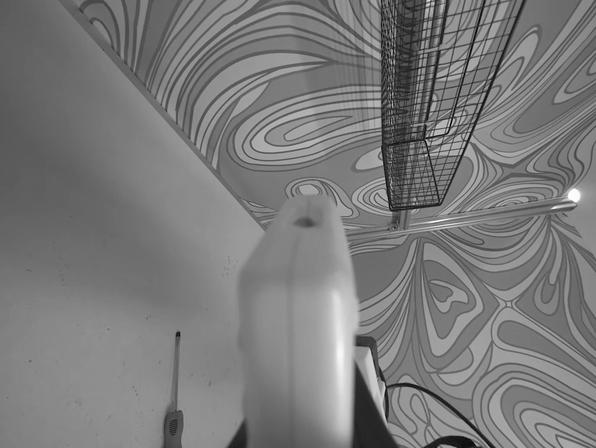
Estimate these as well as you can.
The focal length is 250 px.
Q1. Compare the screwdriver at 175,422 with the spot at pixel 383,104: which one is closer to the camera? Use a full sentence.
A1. The screwdriver at 175,422 and the spot at pixel 383,104 differ in depth, and the closer of them is the screwdriver at 175,422.

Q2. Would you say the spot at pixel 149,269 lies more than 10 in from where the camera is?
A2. Yes

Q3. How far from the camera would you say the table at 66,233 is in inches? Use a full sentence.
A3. The table at 66,233 sits 11.1 in from the camera.

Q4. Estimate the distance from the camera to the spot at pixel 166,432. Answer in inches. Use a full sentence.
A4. The camera is separated from the spot at pixel 166,432 by 14.1 in.

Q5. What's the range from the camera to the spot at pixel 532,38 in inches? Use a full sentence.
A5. The range from the camera to the spot at pixel 532,38 is 15.4 in.

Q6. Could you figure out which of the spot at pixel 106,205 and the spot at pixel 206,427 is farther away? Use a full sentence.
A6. Checking the spot at pixel 106,205 against the spot at pixel 206,427, the farther from the camera turns out to be the spot at pixel 206,427.

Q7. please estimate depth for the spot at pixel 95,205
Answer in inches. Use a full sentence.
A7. Along the camera's viewing axis, the spot at pixel 95,205 is 12.4 in out.

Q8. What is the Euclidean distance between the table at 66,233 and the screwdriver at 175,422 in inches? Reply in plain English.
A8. Straight-line distance, the table at 66,233 to the screwdriver at 175,422: 10.8 in.

